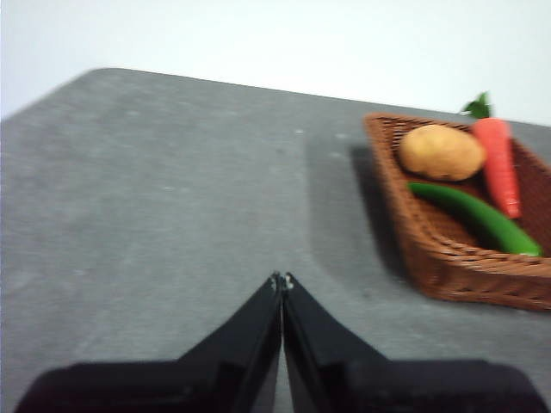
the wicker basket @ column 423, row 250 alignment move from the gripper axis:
9.8cm to the right, 5.2cm down
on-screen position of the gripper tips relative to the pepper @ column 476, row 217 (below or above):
below
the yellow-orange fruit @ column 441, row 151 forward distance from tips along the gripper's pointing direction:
31.5cm
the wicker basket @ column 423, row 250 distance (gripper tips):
17.1cm
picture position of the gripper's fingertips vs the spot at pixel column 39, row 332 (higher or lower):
higher
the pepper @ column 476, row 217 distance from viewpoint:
36.2cm
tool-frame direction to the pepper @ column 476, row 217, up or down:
down
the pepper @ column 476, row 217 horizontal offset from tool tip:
17.9cm to the right
